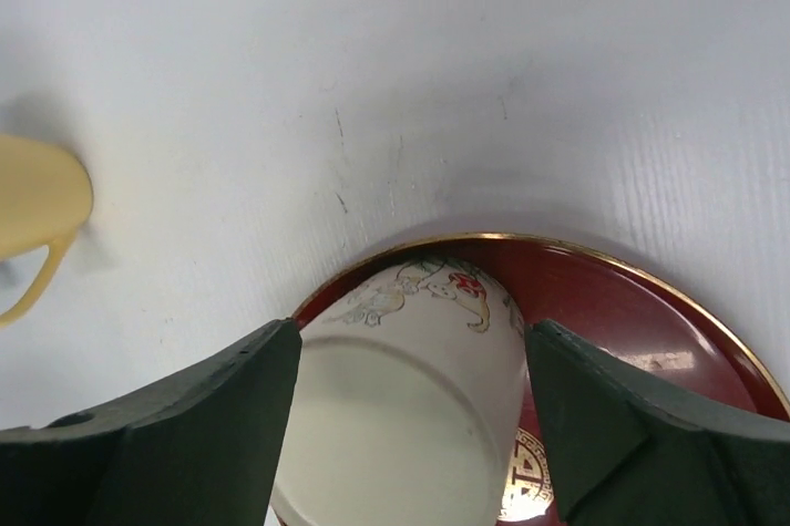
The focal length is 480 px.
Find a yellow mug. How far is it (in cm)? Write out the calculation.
Pixel: (18, 185)
Opposite edges: (18, 137), (18, 318)
Size in pixels = 318 - 137 = 181 px
True size ~ 10.8 cm
Depth = focal length * true size / size in pixels = 480 * 10.8 / 181 = 28.6 cm
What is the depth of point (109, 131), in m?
0.305
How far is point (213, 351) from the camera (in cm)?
33.2
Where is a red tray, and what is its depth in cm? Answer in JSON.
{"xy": [575, 287], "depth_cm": 23.5}
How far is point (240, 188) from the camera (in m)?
0.287
